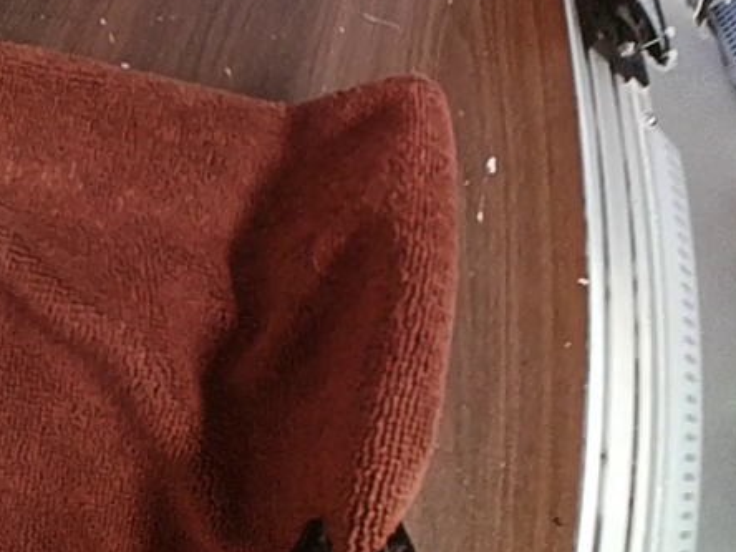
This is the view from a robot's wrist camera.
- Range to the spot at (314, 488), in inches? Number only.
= 3.5
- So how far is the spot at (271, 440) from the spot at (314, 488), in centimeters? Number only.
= 1.9
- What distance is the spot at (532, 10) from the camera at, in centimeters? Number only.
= 26.8
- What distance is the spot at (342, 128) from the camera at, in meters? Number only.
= 0.125
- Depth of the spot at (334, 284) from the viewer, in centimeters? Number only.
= 10.7
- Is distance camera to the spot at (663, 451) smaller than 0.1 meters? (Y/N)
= N
